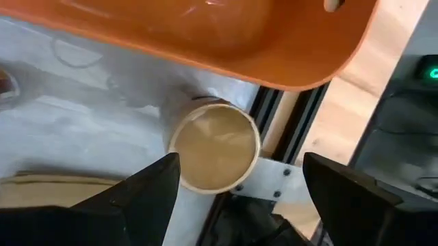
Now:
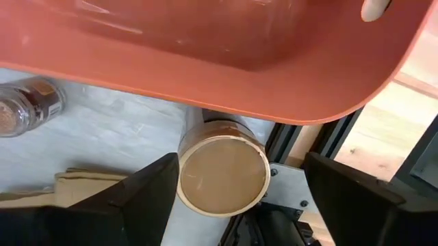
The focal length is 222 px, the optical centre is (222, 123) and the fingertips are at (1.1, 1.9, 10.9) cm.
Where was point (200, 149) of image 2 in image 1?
[187, 124]
